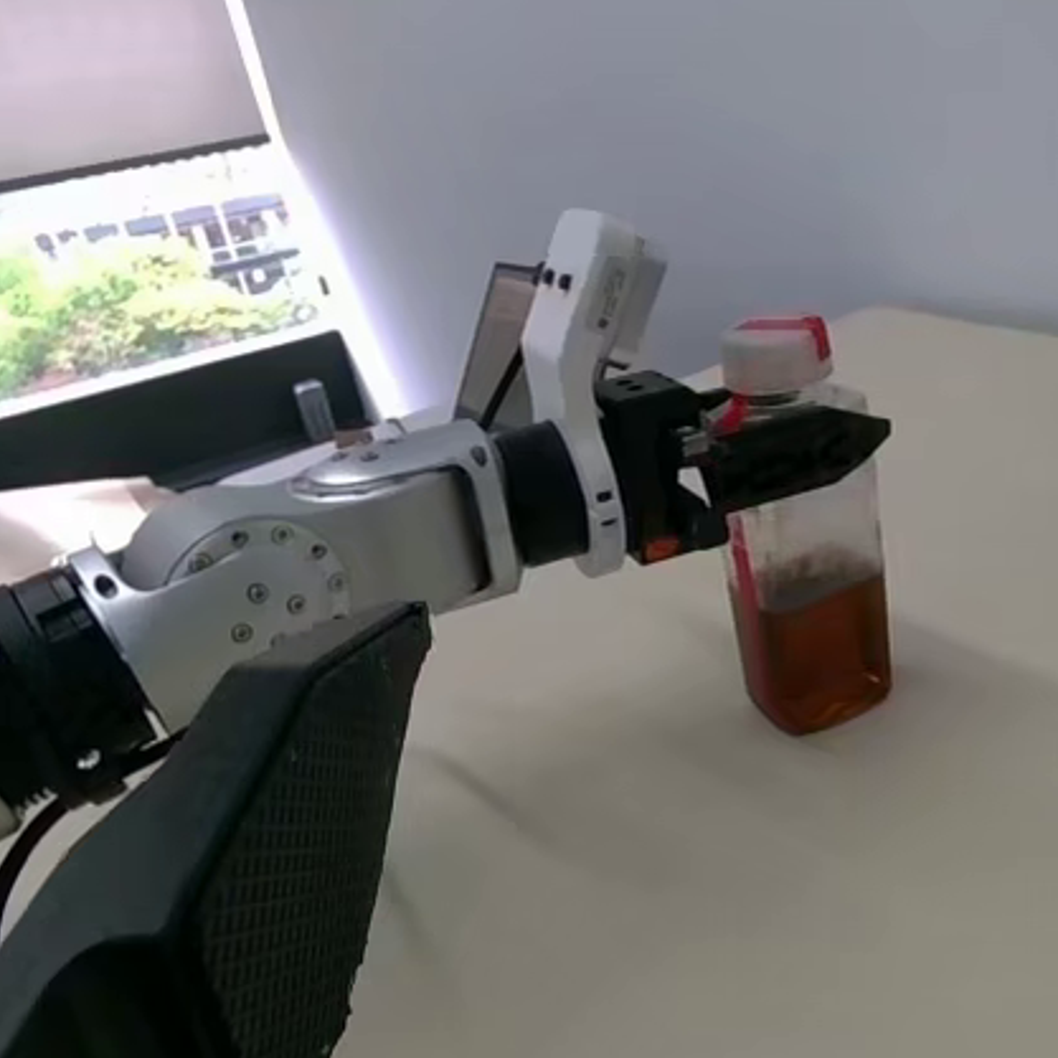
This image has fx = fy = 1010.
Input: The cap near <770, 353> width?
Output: roughly 1.5in
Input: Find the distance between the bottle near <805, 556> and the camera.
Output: The depth is 14.4in.
